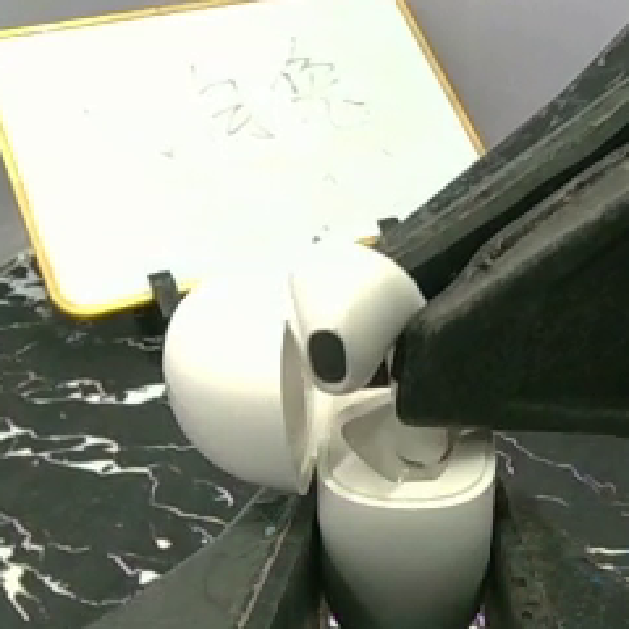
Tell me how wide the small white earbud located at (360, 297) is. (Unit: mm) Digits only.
12

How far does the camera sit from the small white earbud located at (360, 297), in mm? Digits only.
104

